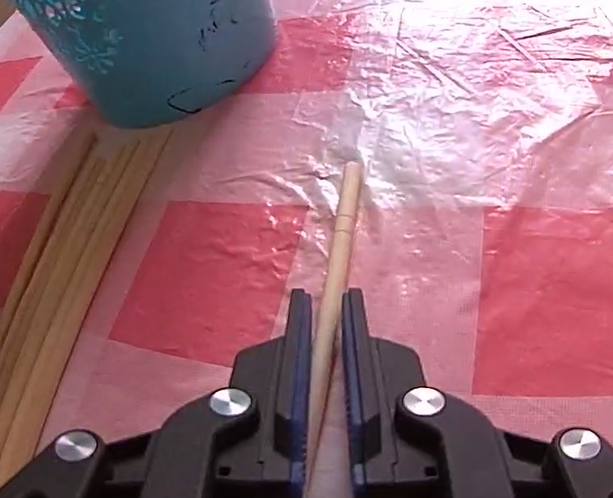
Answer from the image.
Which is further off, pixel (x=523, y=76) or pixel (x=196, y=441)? Pixel (x=523, y=76)
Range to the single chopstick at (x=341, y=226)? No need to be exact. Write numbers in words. One hundred fifty-one millimetres
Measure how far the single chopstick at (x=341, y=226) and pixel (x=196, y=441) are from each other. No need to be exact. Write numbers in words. Ninety millimetres
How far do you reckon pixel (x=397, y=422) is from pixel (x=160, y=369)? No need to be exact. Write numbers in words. Eighty-three millimetres
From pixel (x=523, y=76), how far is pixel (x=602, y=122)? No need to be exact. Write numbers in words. Thirty-seven millimetres
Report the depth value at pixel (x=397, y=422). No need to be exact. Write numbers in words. Eighty-one millimetres
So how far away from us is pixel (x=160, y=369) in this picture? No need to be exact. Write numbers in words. One hundred forty millimetres
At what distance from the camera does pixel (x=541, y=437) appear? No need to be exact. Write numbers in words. One hundred one millimetres
